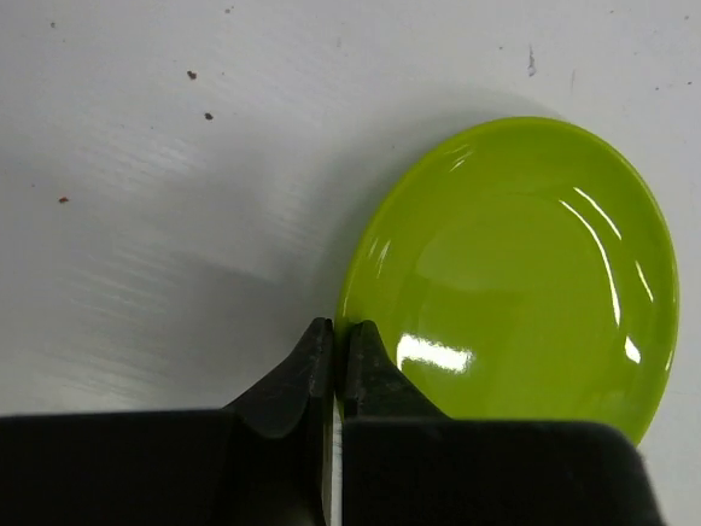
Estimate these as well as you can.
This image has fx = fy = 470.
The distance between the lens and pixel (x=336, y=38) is 15 centimeters.
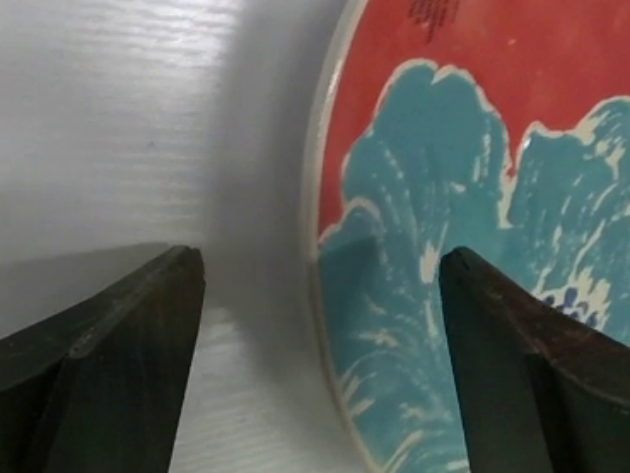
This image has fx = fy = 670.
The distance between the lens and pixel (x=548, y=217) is 20 centimeters.
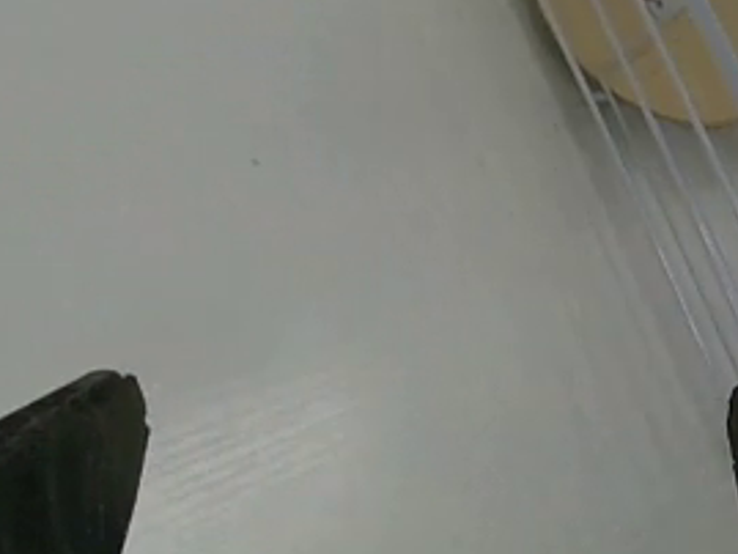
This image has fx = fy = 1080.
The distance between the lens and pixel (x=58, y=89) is 41 centimeters.
